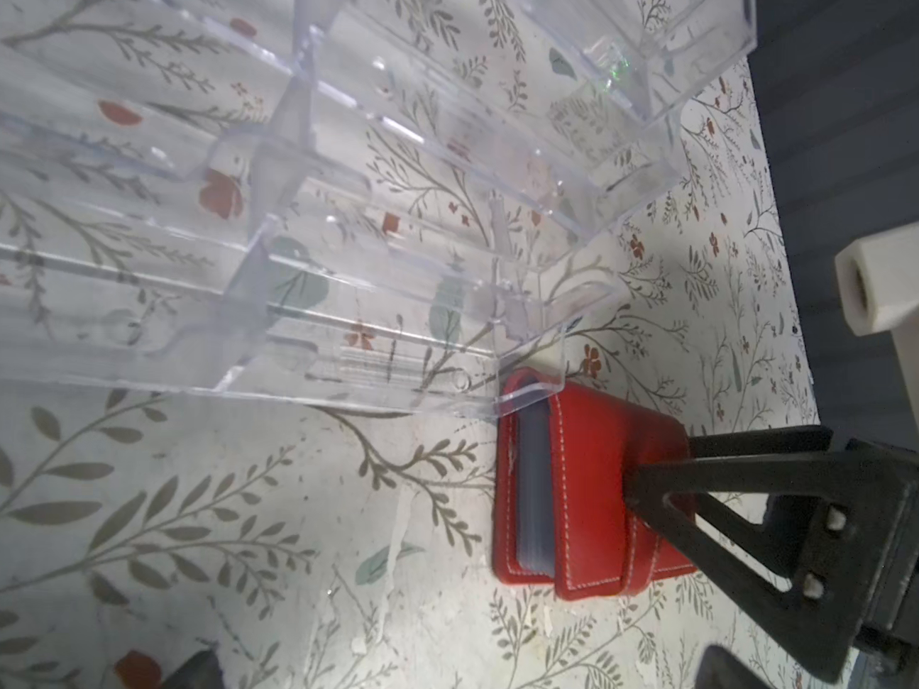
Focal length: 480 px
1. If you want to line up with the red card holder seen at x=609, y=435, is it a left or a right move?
Pretty sure it's right.
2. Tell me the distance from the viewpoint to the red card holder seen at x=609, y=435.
Approximately 173 mm.
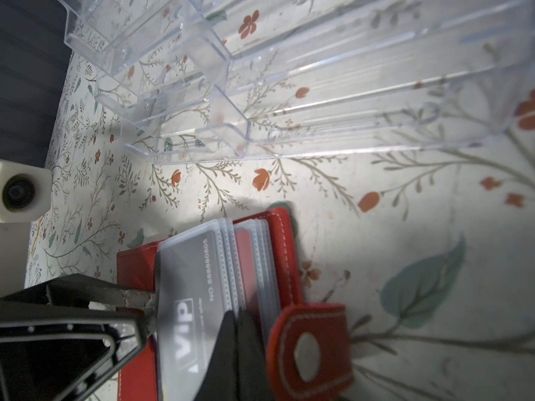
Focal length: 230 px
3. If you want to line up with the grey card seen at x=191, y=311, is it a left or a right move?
Pretty sure it's left.
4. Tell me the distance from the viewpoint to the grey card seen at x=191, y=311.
Approximately 105 mm.
